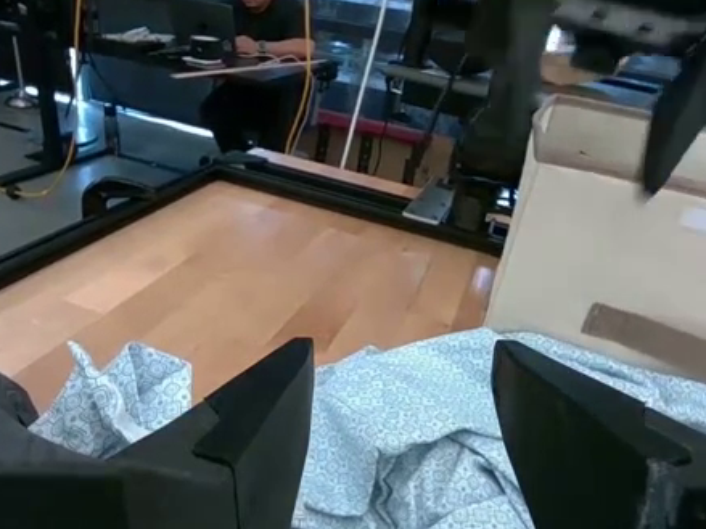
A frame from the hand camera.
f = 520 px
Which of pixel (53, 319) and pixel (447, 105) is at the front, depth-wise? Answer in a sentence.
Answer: Comparing pixel (53, 319) and pixel (447, 105), the smaller distance from the camera belongs to pixel (53, 319).
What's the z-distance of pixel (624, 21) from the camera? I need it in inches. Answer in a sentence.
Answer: The camera sees pixel (624, 21) at a depth of 9.4 in.
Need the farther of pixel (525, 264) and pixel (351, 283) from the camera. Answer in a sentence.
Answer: Measured from the camera, the farther of pixel (525, 264) and pixel (351, 283) is pixel (351, 283).
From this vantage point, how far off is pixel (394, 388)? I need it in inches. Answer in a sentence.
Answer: The image puts pixel (394, 388) at a depth of 13.0 in.
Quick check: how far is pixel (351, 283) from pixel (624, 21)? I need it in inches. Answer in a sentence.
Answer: The straight-line distance between pixel (351, 283) and pixel (624, 21) is 14.8 in.
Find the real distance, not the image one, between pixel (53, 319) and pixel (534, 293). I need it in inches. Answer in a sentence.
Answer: The distance of pixel (53, 319) from pixel (534, 293) is about 15.5 in.
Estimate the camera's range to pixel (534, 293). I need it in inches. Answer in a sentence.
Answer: Measured from the camera, pixel (534, 293) is 15.2 in away.
